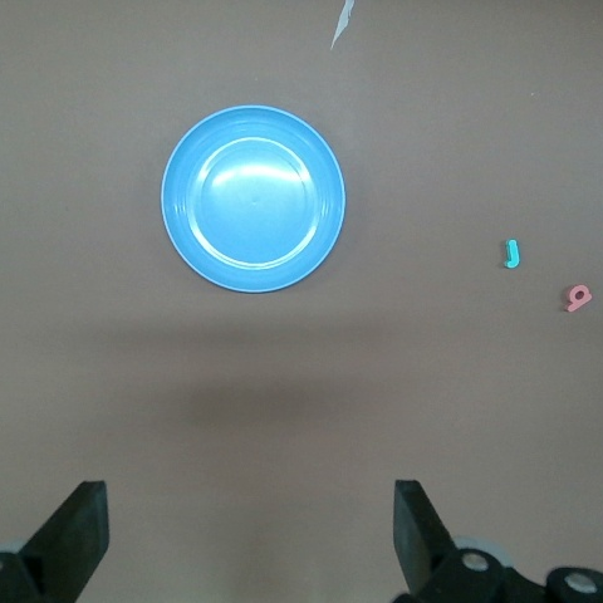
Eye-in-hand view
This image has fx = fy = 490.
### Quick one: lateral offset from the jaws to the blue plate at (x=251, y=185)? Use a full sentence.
The left/right displacement of the blue plate at (x=251, y=185) relative to the tool tip is 0.024 m left.

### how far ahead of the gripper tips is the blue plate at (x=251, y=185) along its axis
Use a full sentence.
Along the gripper's pointing direction, the blue plate at (x=251, y=185) lies ahead of the fingertips by 0.388 m.

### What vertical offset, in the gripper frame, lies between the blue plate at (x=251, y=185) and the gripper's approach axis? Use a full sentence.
In the tool frame, the up-or-down offset from the tool line to the blue plate at (x=251, y=185) is 0.163 m up.

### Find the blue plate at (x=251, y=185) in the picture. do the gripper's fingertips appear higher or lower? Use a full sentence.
In the picture, the gripper's fingertips appear lower than the blue plate at (x=251, y=185).

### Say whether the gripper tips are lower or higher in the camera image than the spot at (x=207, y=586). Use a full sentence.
In the camera image, the gripper tips appear higher than the spot at (x=207, y=586).

